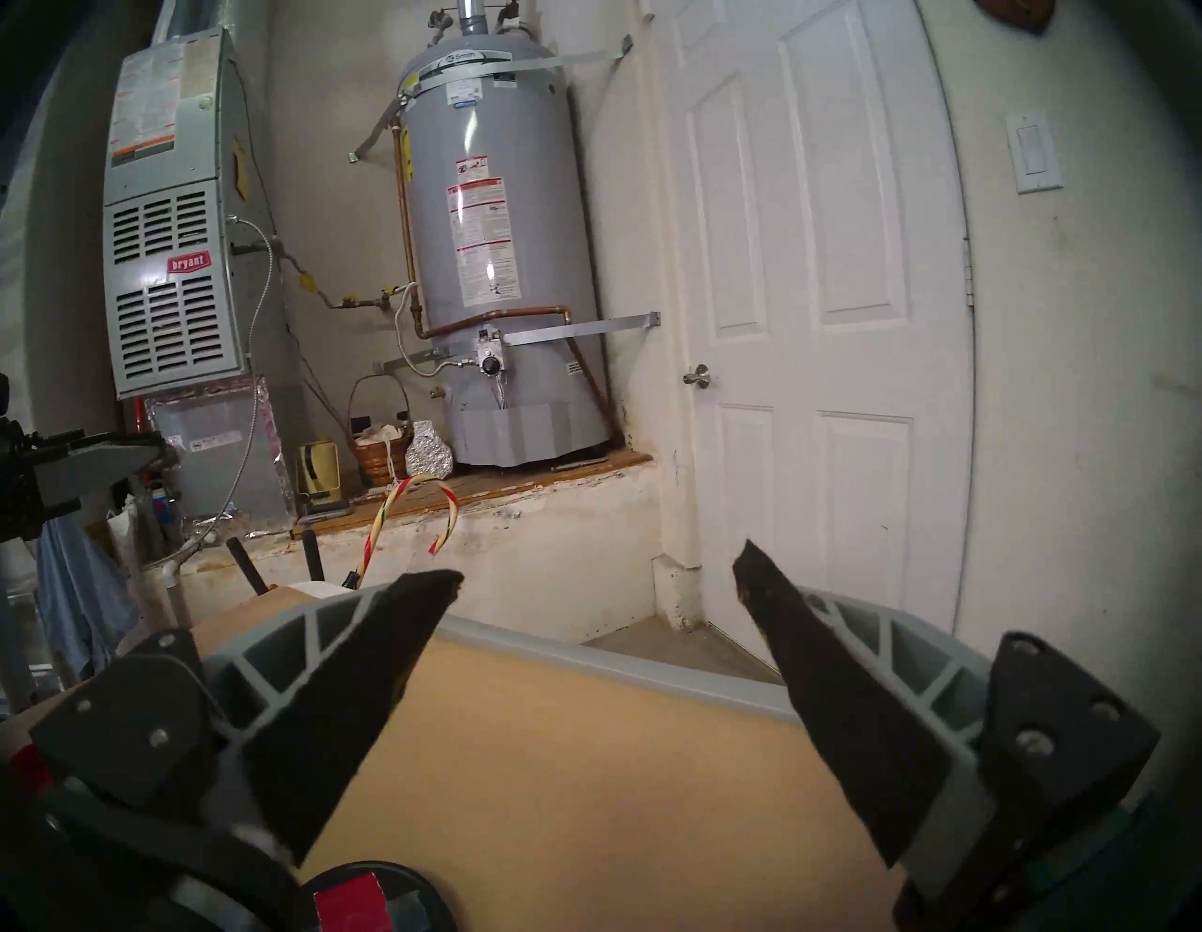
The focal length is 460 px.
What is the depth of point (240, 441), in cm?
119.9
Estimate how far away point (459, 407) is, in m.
1.534
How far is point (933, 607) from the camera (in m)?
0.777
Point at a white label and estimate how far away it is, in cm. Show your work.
Pixel: (481, 231)
Endpoints: (474, 180), (492, 301)
Span in pixels = sqrt((492 - 474)^2 + (301 - 180)^2) = 122 px
True span: about 38.6 cm
Depth = focal length * true span / span in pixels = 460 * 38.6 / 122 = 145.5 cm
